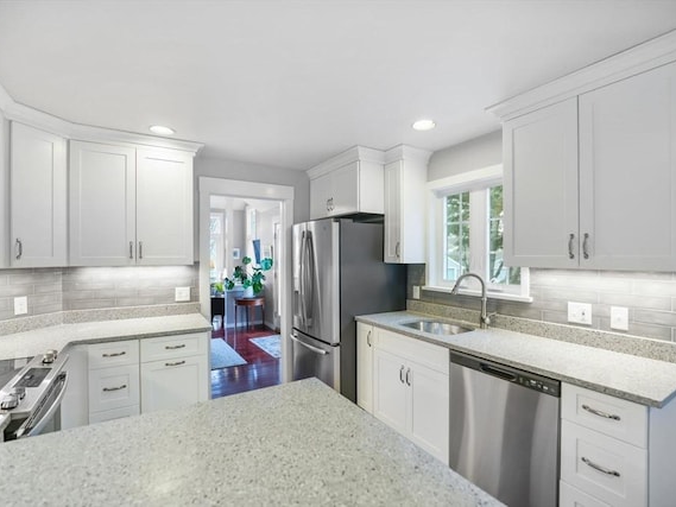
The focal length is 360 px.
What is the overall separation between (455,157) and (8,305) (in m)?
3.29

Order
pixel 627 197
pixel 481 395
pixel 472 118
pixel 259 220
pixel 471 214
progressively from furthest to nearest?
pixel 259 220 → pixel 471 214 → pixel 472 118 → pixel 481 395 → pixel 627 197

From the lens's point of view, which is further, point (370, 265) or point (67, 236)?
point (370, 265)

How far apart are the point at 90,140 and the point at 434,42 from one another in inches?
90.1

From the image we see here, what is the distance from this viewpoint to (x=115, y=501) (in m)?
0.69

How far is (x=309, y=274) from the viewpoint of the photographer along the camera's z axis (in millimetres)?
3086

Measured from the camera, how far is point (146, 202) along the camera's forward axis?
2591 millimetres

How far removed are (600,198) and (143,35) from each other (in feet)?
6.98

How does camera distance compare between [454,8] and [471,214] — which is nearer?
[454,8]

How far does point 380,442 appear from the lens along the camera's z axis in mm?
939

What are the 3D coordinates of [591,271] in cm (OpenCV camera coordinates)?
(143, 10, 205)

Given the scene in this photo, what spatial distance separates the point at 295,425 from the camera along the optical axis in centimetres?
103

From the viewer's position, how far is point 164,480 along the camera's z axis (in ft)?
2.51

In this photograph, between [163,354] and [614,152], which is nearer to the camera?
[614,152]

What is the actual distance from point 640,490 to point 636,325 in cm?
82

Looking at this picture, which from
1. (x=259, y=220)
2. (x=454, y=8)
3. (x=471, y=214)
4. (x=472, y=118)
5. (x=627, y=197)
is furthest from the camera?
(x=259, y=220)

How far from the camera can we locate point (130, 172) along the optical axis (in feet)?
8.33

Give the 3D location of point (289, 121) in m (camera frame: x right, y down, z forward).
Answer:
(-0.32, -0.86, 2.33)

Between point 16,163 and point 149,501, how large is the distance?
227 centimetres

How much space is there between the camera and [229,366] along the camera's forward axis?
437 centimetres

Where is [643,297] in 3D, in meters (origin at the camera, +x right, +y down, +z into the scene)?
(1.54, 0.22, 1.84)

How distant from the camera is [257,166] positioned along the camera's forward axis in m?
3.41

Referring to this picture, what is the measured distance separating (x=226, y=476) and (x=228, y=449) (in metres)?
0.12
